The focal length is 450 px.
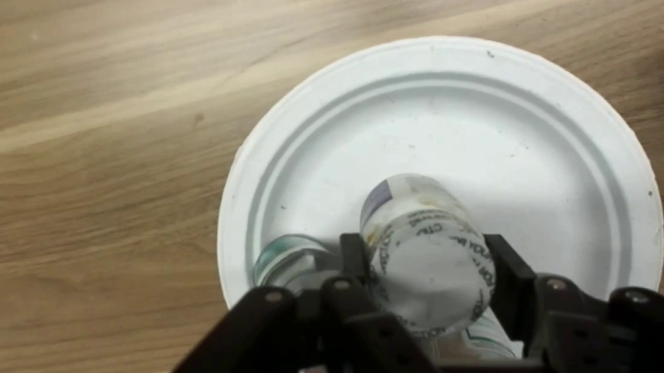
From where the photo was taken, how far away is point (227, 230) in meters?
0.235

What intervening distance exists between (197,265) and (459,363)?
0.197 metres

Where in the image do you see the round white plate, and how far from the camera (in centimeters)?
(479, 140), 22.6 centimeters

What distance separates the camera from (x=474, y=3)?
220 mm

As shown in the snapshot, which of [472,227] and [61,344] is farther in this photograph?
[61,344]

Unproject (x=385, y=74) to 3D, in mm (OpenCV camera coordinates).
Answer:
(25, -52, 209)

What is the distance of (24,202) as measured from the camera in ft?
0.887

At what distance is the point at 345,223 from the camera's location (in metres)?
0.244

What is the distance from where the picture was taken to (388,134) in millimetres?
232

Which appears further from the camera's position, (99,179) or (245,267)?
(99,179)

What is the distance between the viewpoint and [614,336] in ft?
0.364

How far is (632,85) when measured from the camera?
215mm

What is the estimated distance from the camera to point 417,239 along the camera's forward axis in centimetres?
13.9

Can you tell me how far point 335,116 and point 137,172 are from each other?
0.121 meters

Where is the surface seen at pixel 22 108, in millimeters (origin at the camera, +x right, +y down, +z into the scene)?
(-177, -44, 261)

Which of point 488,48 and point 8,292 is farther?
point 8,292

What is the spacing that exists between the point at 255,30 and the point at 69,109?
0.384ft

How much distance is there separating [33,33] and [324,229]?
0.194 metres
